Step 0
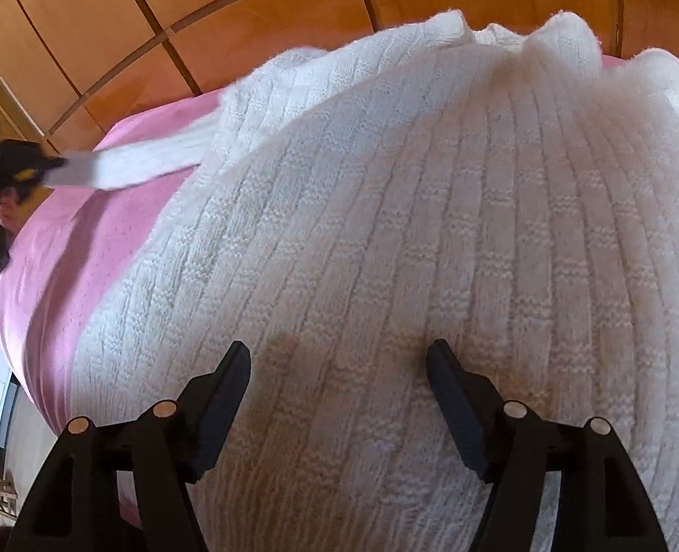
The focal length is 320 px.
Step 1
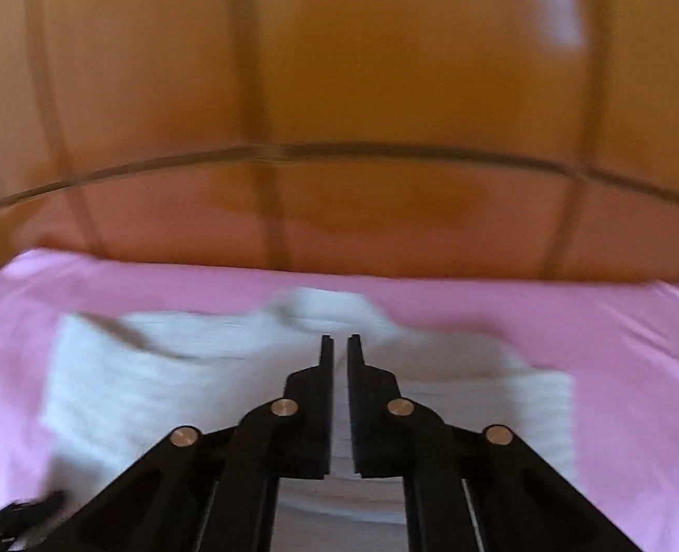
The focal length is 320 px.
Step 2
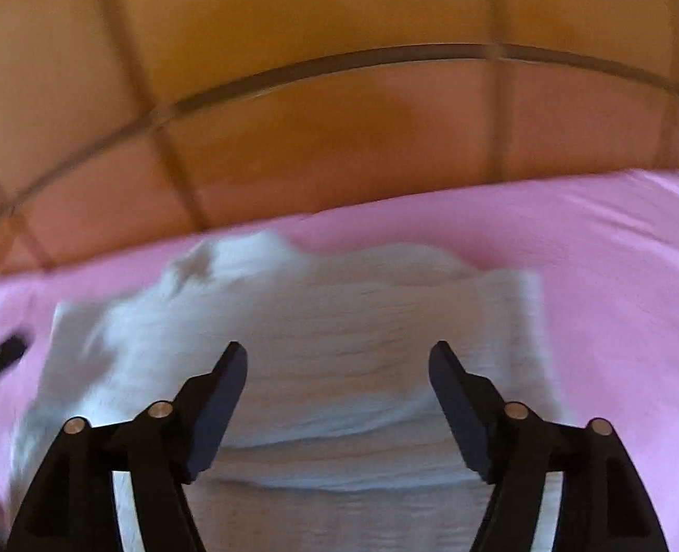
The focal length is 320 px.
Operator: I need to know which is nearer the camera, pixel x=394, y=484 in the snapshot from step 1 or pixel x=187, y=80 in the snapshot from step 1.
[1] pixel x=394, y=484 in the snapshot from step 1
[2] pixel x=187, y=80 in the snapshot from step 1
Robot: 1
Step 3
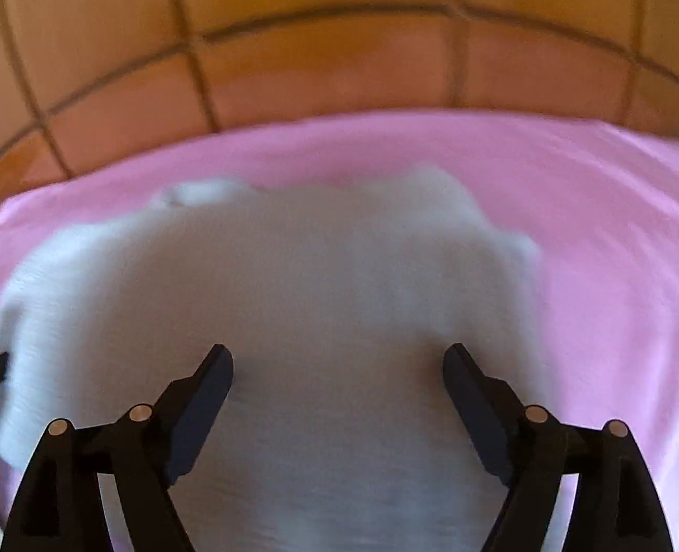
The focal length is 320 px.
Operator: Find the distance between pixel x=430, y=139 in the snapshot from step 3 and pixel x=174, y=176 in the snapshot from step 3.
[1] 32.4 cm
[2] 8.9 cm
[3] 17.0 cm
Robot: 1
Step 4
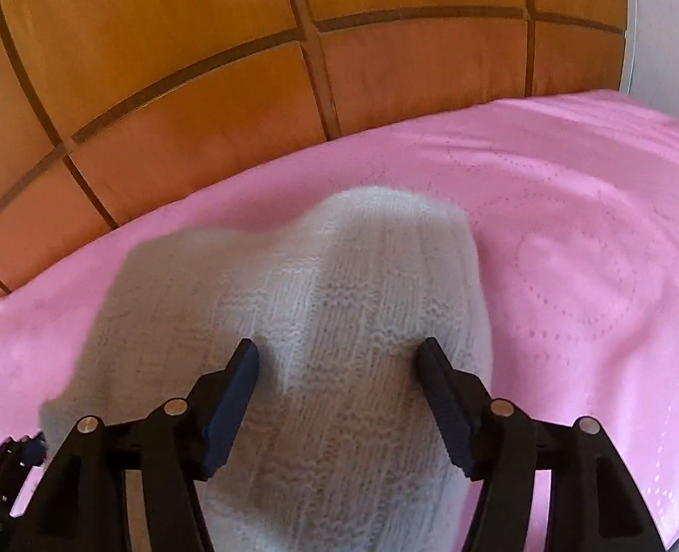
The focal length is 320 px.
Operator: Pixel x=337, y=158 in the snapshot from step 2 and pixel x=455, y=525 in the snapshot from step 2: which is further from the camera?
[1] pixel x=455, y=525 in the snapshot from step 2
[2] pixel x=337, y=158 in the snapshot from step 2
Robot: 2
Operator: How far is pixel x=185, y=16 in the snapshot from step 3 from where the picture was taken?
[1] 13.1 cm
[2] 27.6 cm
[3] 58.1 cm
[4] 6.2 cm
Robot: 2
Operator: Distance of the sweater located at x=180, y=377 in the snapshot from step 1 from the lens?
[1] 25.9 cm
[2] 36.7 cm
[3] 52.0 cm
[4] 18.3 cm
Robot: 1
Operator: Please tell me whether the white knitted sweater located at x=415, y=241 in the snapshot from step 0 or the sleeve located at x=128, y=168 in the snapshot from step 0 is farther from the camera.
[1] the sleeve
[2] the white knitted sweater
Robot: 1
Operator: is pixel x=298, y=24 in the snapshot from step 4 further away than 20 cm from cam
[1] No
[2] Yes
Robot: 2
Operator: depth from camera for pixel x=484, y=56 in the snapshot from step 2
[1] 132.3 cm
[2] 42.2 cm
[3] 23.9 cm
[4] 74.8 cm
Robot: 3
